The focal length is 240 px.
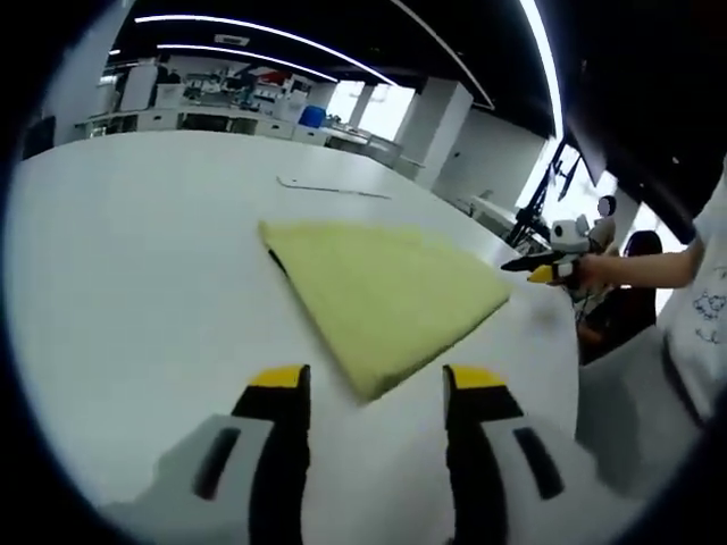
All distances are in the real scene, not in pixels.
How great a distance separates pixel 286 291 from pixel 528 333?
1.092 ft

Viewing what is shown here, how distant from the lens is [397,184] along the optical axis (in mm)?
834

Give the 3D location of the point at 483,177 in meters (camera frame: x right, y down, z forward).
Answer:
(2.446, -1.956, 4.673)

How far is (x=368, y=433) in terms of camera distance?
0.118 metres

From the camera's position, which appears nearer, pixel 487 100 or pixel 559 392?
pixel 559 392

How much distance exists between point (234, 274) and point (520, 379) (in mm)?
305

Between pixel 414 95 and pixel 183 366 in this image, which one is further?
pixel 414 95

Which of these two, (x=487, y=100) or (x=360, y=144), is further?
(x=487, y=100)

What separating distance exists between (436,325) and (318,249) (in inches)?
5.89

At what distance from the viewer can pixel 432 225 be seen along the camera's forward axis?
1.781 ft

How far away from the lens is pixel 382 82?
17.295ft

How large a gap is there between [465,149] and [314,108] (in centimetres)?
396.0

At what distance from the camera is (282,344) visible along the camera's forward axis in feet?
0.490

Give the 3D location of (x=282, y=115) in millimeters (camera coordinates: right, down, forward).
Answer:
(-929, -1535, 1964)

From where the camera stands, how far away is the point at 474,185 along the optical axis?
483.7 cm

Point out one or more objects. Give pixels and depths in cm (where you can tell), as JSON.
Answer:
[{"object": "white counter", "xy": [138, 284]}, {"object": "garment", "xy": [381, 301], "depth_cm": 22.7}]

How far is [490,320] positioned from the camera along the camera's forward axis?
280 millimetres

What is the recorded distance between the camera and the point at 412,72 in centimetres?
400.2
